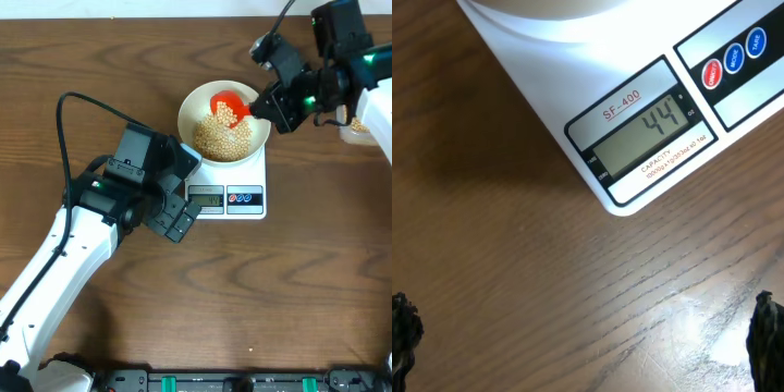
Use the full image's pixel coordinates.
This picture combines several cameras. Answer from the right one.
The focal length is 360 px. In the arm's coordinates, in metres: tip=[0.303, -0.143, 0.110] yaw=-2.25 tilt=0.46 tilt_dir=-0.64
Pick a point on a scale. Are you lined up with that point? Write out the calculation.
Scale: at (649, 125)
Where the gripper would land: (588, 252)
Offset right in the picture ~ 0.032 m
Offset up in the picture ~ 0.073 m
Picture right, in the arm's axes = (cos(yaw), sin(yaw)) = (cos(-2.25), sin(-2.25)) = (-0.628, -0.778)
Picture up, in the arm's axes = (-sin(yaw), cos(yaw)) = (0.778, -0.628)
Move = offset right * picture right + offset up * picture up = 0.032 * (-0.628, -0.778) + 0.073 * (0.778, -0.628) = (0.037, -0.071) m
Target = tip + move = (0.303, -0.143) + (0.037, -0.071) = (0.340, -0.214) m
Length of the move = sqrt(0.037**2 + (-0.071)**2) = 0.080 m
Lined up (within 0.02 m)? 0.080 >= 0.02, so no
